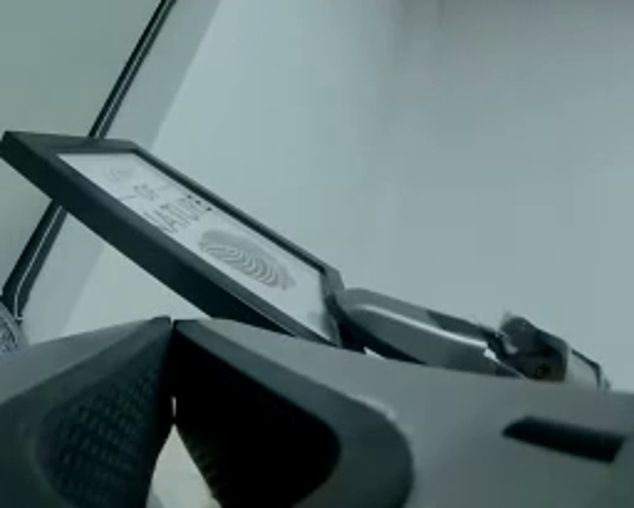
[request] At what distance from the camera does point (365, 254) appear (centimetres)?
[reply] Depth: 145.6 cm.
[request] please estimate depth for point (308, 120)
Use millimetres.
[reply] It's roughly 1197 mm from the lens.
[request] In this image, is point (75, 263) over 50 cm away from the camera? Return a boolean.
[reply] True
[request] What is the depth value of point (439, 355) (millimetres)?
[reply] Approximately 195 mm.
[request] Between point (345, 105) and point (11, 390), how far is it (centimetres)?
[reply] Estimated: 144.5 cm.
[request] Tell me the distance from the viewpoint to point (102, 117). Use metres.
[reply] The camera is 0.834 m from point (102, 117).
